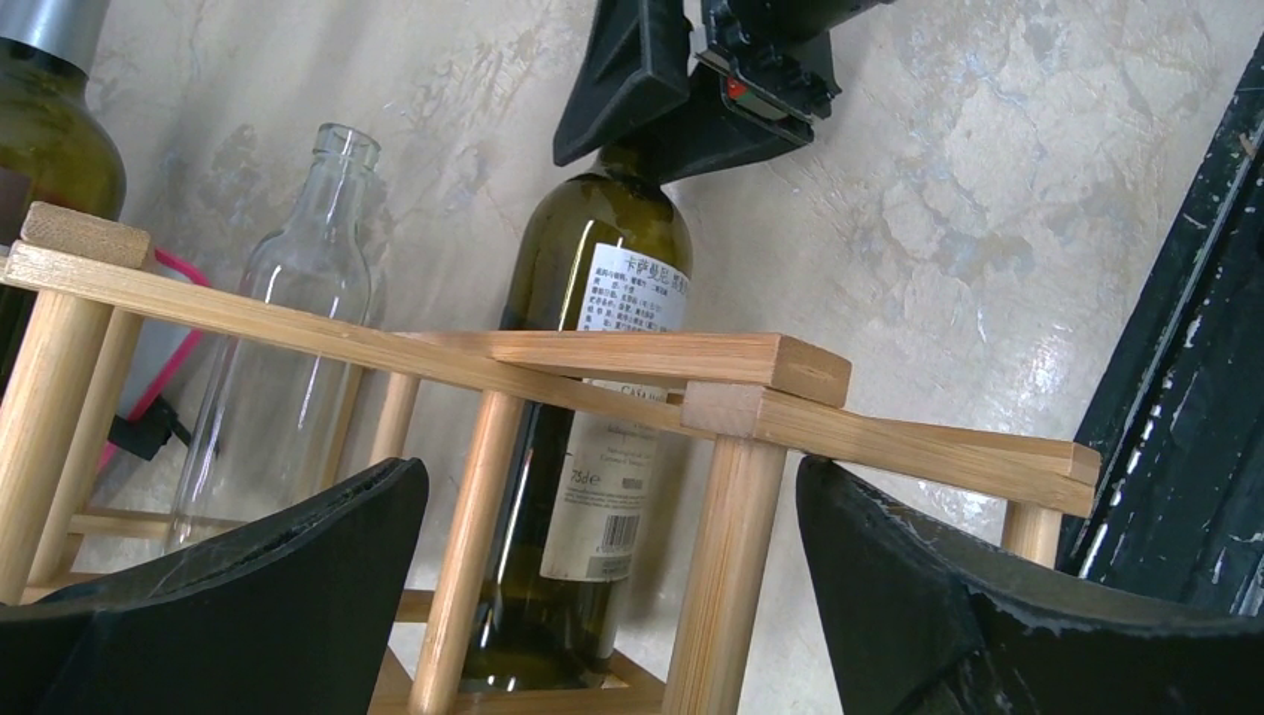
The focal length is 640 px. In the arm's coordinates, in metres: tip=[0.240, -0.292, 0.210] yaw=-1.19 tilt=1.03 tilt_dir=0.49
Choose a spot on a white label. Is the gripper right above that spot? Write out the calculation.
White label: pixel (596, 298)
Going straight down, the gripper lands at: (692, 480)
Gap right in the image ~ -0.022 m
Gap up in the image ~ 0.065 m
Image right, in the arm's axes = (cos(yaw), sin(yaw)) = (cos(-1.19), sin(-1.19)) = (0.372, -0.928)
Image up, in the arm's axes = (-sin(yaw), cos(yaw)) = (0.928, 0.372)
Move = gap right * image right + gap up * image up = -0.022 * (0.372, -0.928) + 0.065 * (0.928, 0.372) = (0.052, 0.045) m
Goal = tip + move = (0.240, -0.292) + (0.052, 0.045) = (0.292, -0.247) m
Distance to move = sqrt(0.052**2 + 0.045**2) = 0.069 m
Lined up (within 0.02 m)? 0.069 >= 0.02, so no
